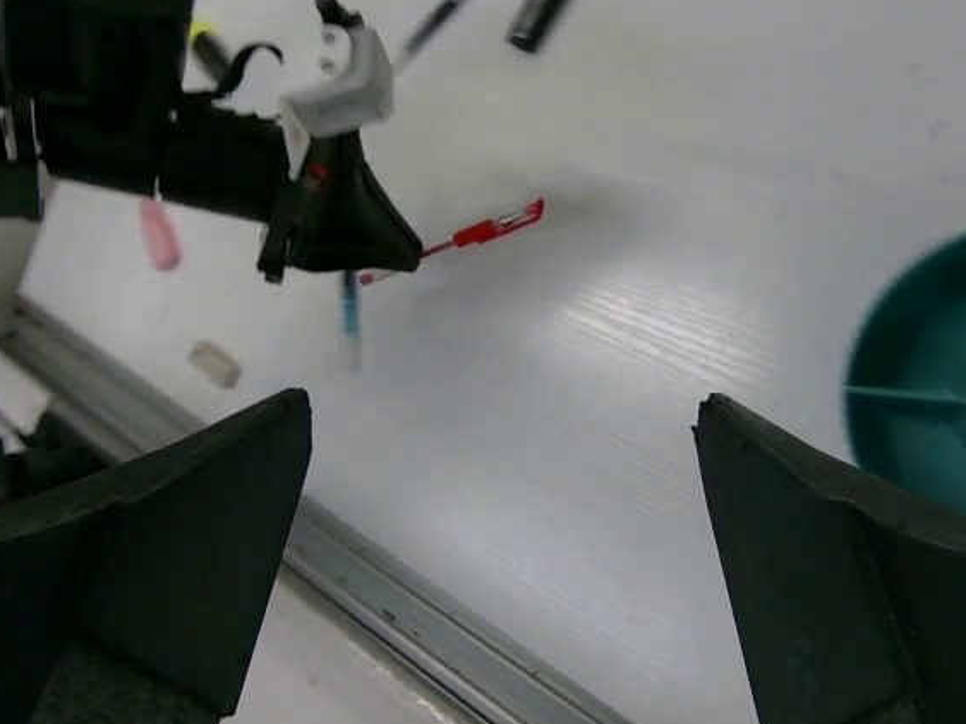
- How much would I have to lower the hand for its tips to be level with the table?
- About 0.265 m.
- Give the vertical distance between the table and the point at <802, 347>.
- About 0.000 m.
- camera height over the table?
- About 0.395 m.
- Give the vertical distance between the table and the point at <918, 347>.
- About 0.034 m.
